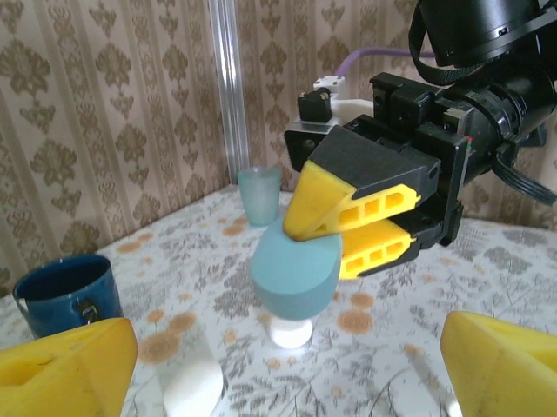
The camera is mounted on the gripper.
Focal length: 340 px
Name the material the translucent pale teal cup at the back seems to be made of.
It seems to be made of translucent plastic or frosted glass.

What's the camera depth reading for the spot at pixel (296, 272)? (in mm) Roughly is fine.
152 millimeters

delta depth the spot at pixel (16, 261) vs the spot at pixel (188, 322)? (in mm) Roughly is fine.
88 millimeters

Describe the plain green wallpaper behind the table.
The wallpaper isn't plain green; it is beige with stripes and brownish ornamental motifs.

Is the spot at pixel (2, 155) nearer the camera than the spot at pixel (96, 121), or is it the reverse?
The spot at pixel (2, 155)

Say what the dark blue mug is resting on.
The dark blue mug is on a table surface with a floral pattern.

